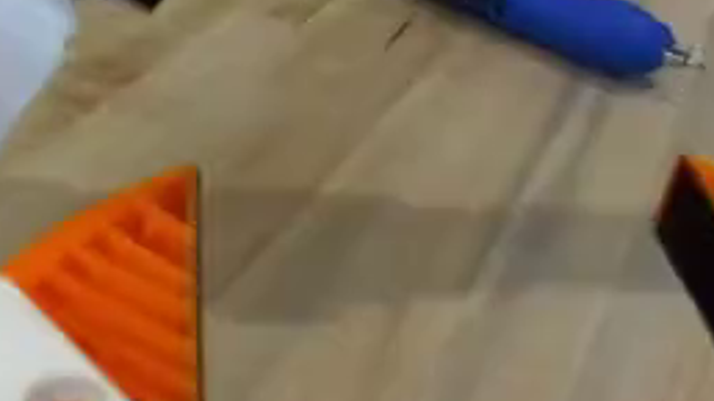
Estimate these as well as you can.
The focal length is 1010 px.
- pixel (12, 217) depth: 46 cm.
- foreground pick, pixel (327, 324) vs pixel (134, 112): Pixel (327, 324).
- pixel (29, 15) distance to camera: 27 cm.
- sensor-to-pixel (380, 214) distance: 51 cm.
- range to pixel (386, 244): 49 cm.
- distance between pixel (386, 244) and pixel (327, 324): 7 cm.
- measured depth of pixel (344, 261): 48 cm.
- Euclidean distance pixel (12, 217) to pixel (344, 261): 16 cm.
